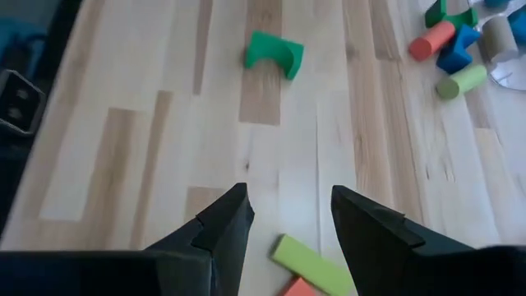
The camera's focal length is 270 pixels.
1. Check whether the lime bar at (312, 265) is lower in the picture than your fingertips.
Yes.
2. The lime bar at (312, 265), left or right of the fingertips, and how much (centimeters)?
Roughly 3.0 cm right for the lime bar at (312, 265).
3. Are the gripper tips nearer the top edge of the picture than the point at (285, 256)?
Yes.
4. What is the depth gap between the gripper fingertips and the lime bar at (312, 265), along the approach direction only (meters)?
Around 0.094 m to go.
